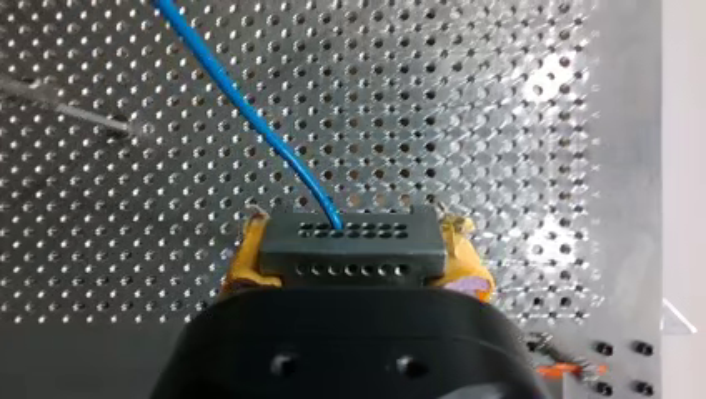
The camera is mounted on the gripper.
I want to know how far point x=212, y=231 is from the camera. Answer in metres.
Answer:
Approximately 0.404 metres.
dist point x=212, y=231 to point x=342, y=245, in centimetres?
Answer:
Approximately 31.0 centimetres.
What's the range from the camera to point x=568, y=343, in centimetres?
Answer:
Approximately 39.6 centimetres.
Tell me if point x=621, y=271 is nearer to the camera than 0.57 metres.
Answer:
Yes.
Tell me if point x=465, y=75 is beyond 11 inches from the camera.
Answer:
Yes.
